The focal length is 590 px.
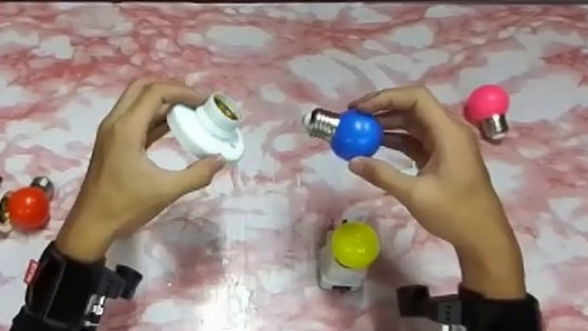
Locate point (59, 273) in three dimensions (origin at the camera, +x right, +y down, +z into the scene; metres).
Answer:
(-0.175, 0.081, 0.419)

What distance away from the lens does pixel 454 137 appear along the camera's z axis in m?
0.476

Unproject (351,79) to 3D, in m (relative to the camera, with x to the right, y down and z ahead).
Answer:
(0.069, -0.109, 0.781)

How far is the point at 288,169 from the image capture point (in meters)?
0.695

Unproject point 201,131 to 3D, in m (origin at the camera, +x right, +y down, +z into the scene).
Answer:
(-0.076, -0.029, 0.484)

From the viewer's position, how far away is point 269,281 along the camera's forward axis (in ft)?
2.035

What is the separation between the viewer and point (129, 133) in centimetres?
44.9

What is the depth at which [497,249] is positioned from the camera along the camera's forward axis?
18.76 inches

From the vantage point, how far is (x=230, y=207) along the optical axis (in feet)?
2.163

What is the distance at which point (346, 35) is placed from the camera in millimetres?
820

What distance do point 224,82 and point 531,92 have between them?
0.379 meters

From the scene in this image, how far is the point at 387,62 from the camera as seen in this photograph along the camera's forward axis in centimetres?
80.5

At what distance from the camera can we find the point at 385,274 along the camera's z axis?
0.644 m
